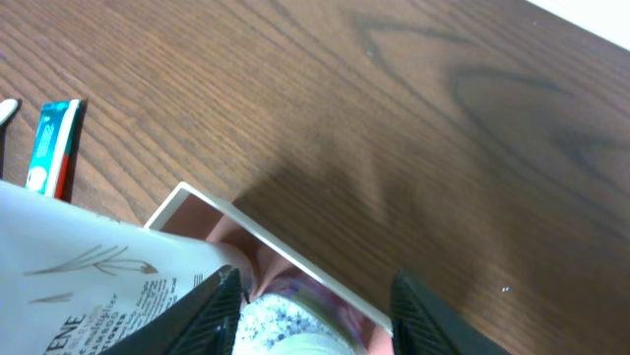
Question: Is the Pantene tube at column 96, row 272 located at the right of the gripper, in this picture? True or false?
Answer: false

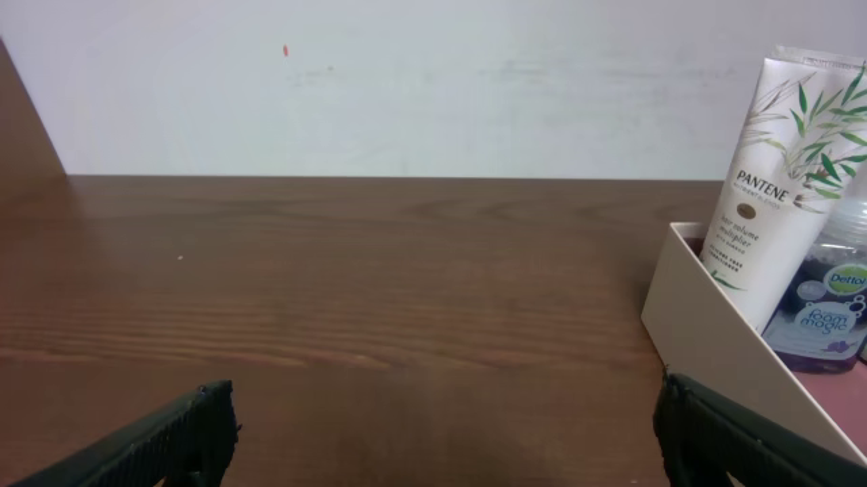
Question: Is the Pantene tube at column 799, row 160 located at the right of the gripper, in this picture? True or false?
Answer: true

